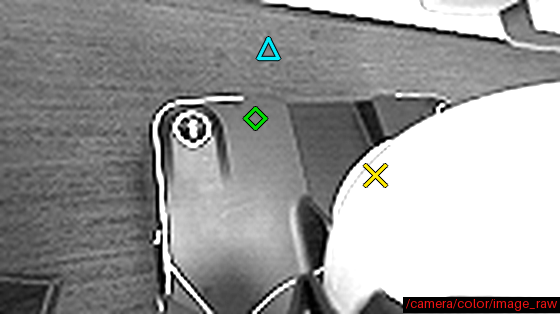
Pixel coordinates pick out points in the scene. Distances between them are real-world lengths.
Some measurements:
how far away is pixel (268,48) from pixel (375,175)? 67.2 centimeters
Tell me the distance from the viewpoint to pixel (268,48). 75.5 centimeters
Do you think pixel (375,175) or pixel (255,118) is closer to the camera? Pixel (375,175)
